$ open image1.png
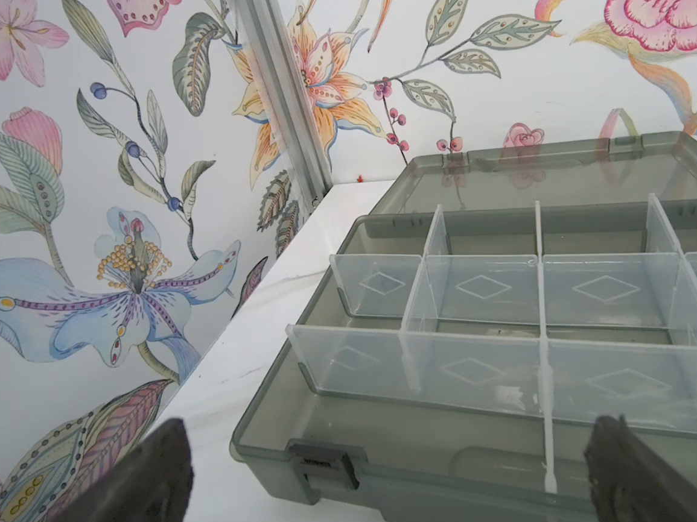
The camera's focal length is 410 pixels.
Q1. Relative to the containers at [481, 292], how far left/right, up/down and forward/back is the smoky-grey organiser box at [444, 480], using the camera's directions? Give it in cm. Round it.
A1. left by 4, down by 5 and back by 11

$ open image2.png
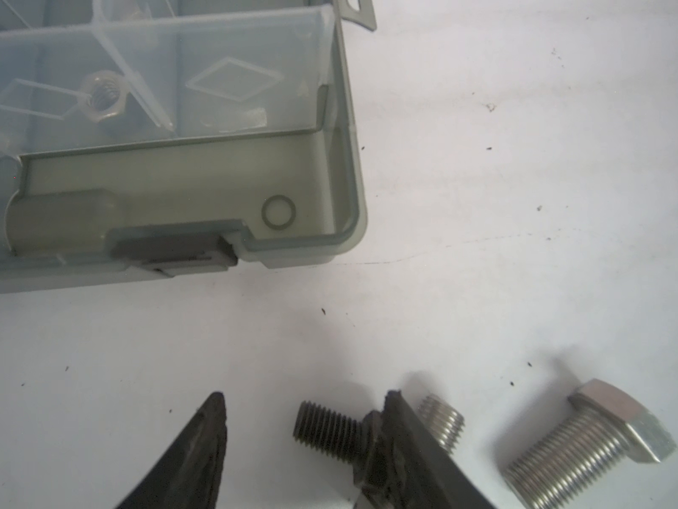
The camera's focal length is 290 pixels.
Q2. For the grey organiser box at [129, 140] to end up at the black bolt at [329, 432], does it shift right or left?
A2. right

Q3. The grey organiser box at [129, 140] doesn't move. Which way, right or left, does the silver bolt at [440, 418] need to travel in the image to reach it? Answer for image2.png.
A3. left

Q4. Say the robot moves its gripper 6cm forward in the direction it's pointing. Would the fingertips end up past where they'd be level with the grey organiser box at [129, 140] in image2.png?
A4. no

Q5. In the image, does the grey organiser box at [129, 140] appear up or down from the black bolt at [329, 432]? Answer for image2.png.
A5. up

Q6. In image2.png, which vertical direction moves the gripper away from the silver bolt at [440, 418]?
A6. up

